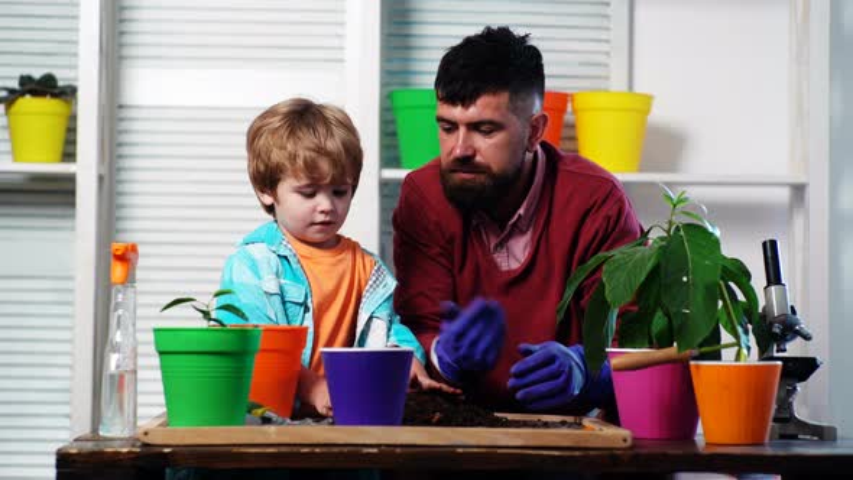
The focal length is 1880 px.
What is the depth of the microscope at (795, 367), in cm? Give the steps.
Edges: (775, 239), (800, 439)
Real size ~ 28.8 cm
Size in pixels = sqrt((800 - 775)**2 + (439 - 239)**2) = 202 px
Distance from the camera = focal length * real size / size in pixels = 1880 * 28.8 / 202 = 268.0 cm
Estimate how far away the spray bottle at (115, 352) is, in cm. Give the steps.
Edges: (130, 242), (116, 437)
Real size ~ 24.1 cm
Size in pixels = sqrt((130 - 116)**2 + (437 - 242)**2) = 196 px
Distance from the camera = focal length * real size / size in pixels = 1880 * 24.1 / 196 = 231.2 cm
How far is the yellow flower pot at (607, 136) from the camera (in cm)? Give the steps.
Edges: (613, 90), (613, 173)
Real size ~ 17.2 cm
Size in pixels = 173 - 90 = 83 px
Distance from the camera = focal length * real size / size in pixels = 1880 * 17.2 / 83 = 389.6 cm
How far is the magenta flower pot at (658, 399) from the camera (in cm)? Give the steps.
Edges: (652, 349), (652, 439)
Real size ~ 11.4 cm
Size in pixels = 439 - 349 = 90 px
Distance from the camera = focal length * real size / size in pixels = 1880 * 11.4 / 90 = 238.1 cm
